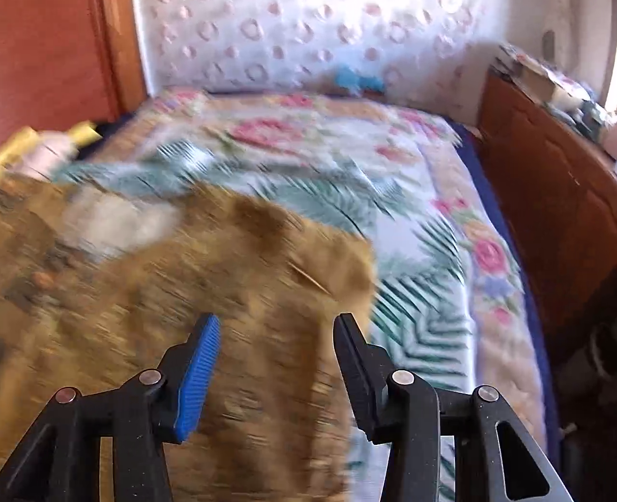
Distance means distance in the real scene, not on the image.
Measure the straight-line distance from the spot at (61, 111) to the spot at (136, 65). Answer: About 121.7cm
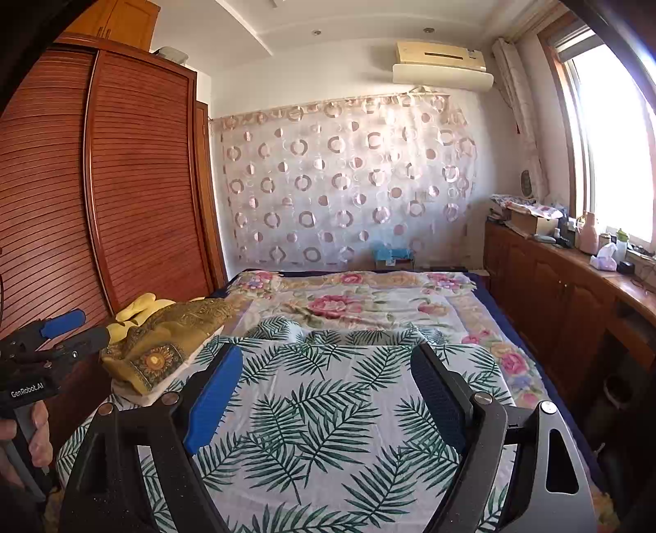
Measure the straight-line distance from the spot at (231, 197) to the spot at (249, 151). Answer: About 46.1cm
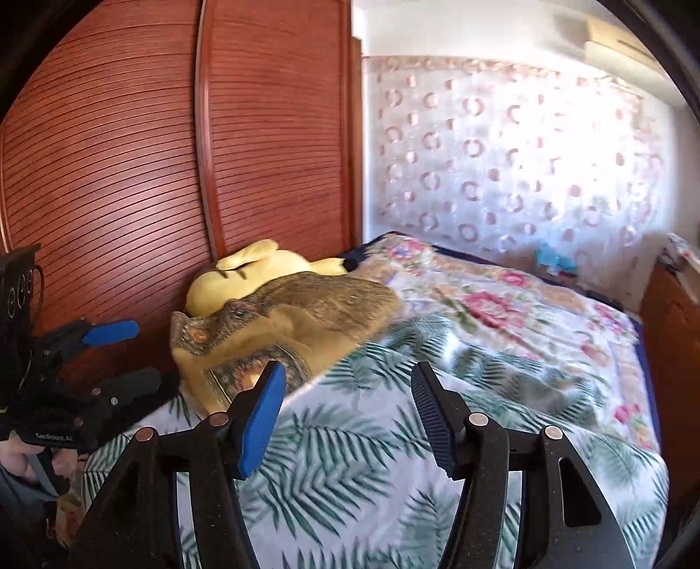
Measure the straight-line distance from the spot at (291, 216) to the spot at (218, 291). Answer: About 46.9cm
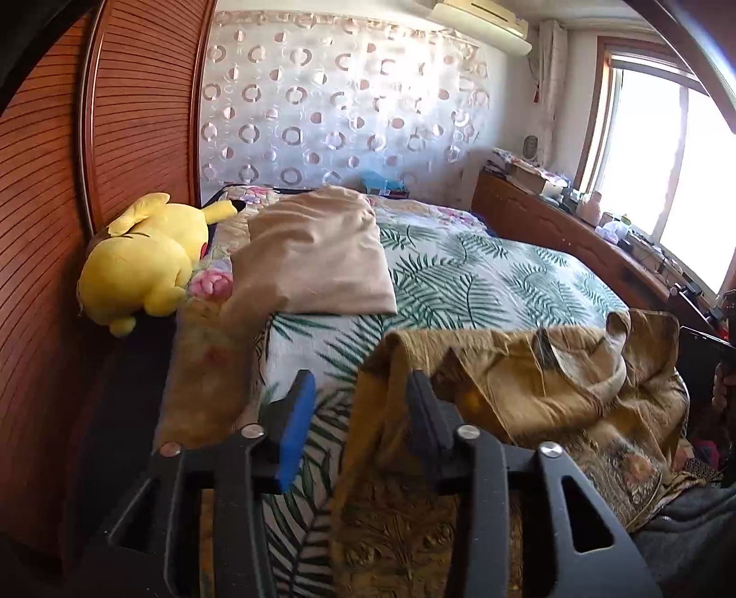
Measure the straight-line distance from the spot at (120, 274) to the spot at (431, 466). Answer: About 52.9cm
